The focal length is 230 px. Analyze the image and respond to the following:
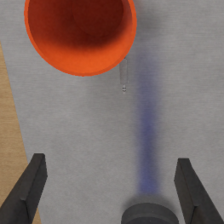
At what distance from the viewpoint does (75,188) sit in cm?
38.2

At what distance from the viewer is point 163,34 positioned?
24.0cm

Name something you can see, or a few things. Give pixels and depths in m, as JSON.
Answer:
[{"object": "cup", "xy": [80, 18], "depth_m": 0.238}]

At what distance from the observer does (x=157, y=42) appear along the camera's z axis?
0.806 feet

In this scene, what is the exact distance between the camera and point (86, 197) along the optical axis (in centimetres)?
38.8

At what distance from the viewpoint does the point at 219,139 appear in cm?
30.2
